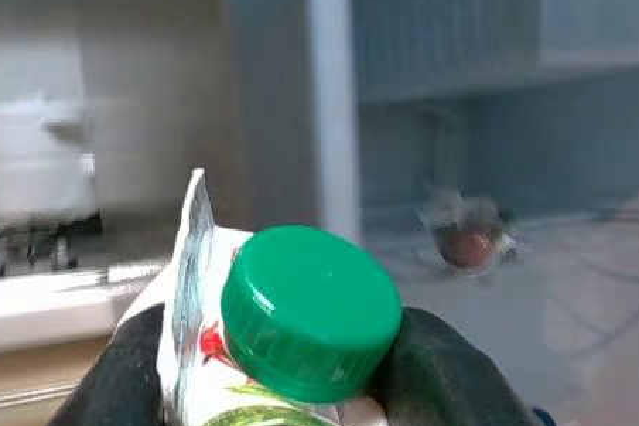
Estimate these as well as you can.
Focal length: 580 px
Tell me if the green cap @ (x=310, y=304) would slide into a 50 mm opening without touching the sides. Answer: Yes
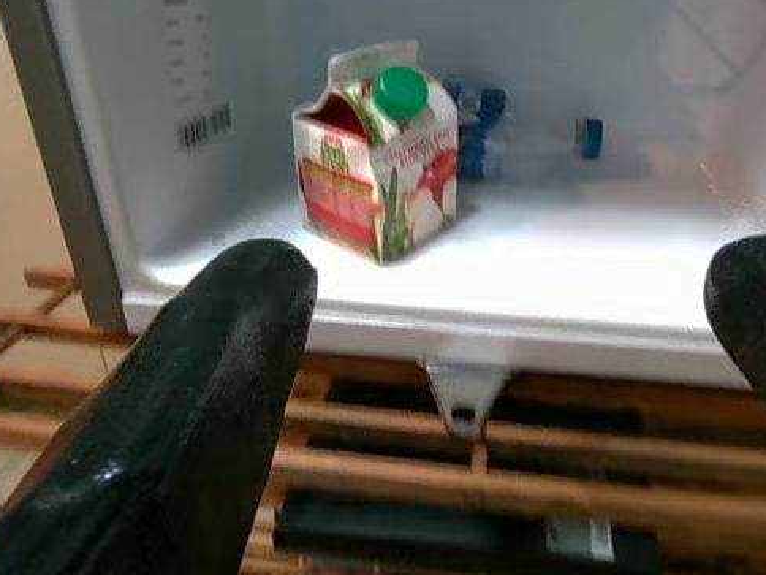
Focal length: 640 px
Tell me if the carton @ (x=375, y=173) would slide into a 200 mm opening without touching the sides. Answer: Yes
